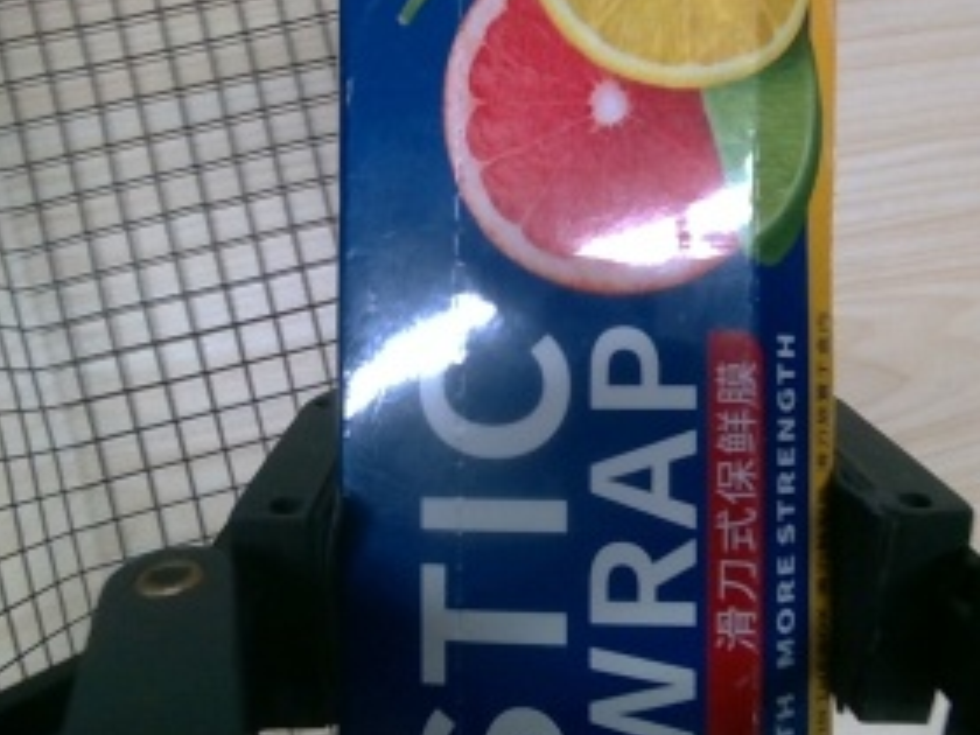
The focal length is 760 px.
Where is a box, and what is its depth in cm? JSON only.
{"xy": [589, 106], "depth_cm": 7.5}
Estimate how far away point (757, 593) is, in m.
0.075
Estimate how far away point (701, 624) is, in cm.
7.5
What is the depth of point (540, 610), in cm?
7.5
